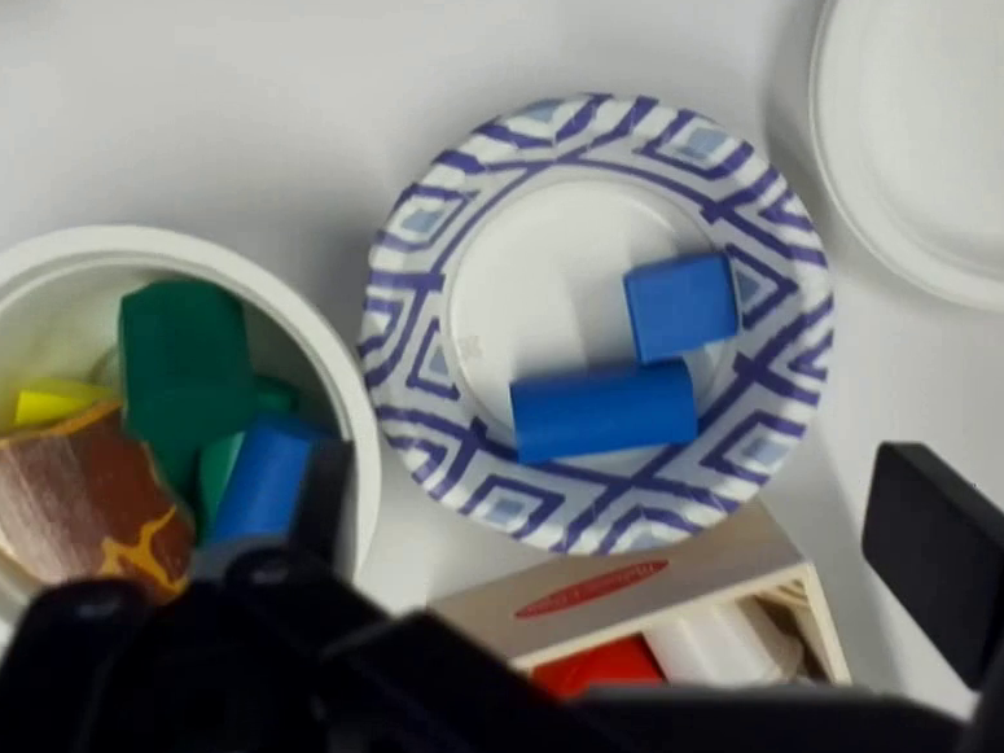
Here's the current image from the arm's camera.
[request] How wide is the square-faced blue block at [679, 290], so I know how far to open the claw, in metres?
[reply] about 0.036 metres
